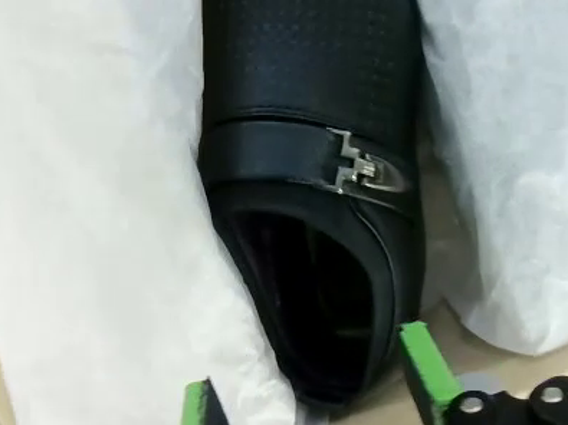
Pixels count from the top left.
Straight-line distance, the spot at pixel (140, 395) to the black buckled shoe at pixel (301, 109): 129 mm.
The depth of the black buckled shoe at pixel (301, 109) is 180 mm.
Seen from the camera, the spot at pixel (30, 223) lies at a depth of 184 mm.
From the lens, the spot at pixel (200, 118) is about 186 mm away.
